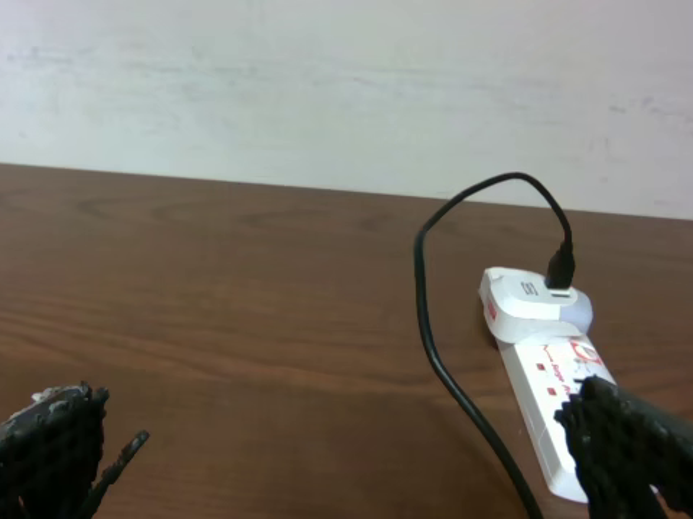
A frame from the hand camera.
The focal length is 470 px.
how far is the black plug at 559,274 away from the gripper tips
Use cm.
Approximately 29 cm
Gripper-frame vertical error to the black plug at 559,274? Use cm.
Down 8 cm
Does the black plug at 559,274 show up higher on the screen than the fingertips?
Yes
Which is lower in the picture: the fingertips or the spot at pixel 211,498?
The spot at pixel 211,498
